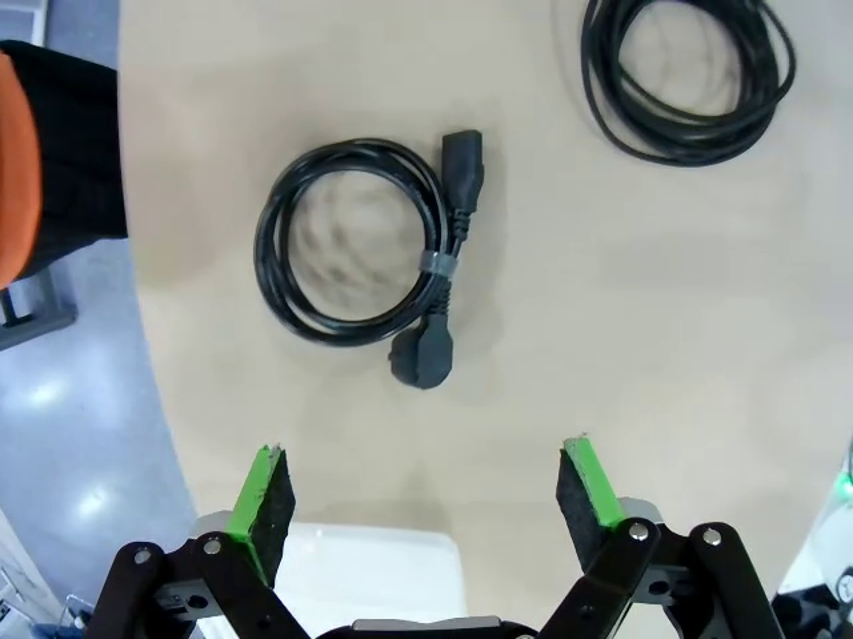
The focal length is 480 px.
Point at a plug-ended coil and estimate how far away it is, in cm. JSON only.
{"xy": [439, 260], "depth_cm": 25.0}
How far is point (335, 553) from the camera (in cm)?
33.9
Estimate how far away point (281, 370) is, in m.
0.340
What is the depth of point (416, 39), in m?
0.251
